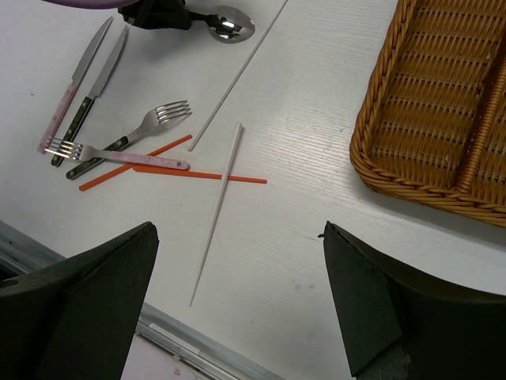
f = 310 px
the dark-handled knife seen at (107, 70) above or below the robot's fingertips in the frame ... above
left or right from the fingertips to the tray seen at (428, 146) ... right
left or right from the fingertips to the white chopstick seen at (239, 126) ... left
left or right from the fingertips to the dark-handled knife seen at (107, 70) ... left
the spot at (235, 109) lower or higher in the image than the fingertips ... higher
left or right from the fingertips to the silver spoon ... left
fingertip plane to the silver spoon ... 34.9 centimetres
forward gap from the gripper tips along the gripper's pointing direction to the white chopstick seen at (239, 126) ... 22.2 centimetres
